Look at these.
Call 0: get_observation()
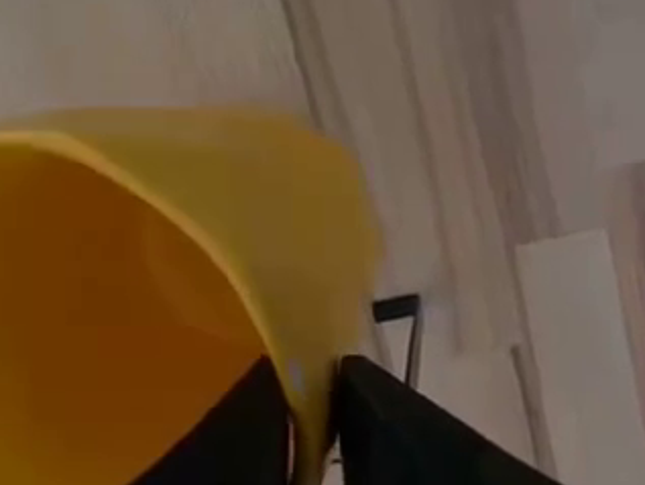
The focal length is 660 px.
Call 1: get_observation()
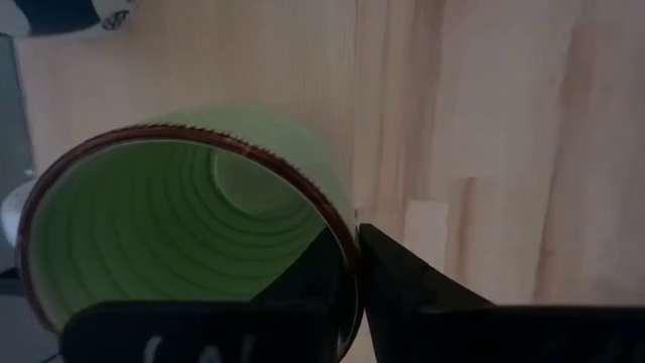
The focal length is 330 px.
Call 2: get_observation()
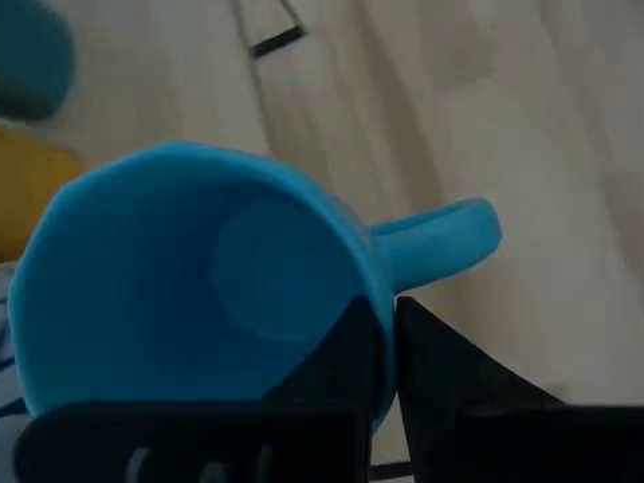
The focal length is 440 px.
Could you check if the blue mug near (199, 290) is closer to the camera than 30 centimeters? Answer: yep
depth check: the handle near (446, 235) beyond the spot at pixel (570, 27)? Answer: nope
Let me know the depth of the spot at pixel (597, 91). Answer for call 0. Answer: around 30.8 centimeters
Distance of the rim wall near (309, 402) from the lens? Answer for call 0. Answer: around 9.1 centimeters
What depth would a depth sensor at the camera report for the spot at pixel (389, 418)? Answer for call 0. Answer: around 8.0 centimeters
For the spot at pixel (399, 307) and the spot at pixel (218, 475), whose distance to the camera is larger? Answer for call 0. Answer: the spot at pixel (399, 307)
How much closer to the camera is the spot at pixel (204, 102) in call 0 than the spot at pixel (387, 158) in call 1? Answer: 13.7 centimeters
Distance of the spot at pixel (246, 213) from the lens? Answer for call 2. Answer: around 15.5 centimeters
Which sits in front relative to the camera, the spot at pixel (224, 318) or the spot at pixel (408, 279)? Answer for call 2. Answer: the spot at pixel (408, 279)
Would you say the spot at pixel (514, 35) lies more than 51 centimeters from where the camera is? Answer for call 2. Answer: nope
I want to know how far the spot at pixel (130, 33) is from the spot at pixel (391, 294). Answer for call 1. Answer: around 19.2 centimeters
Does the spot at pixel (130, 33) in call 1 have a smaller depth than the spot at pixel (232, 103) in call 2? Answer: yep
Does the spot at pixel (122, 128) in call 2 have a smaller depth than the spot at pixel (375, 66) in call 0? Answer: yep
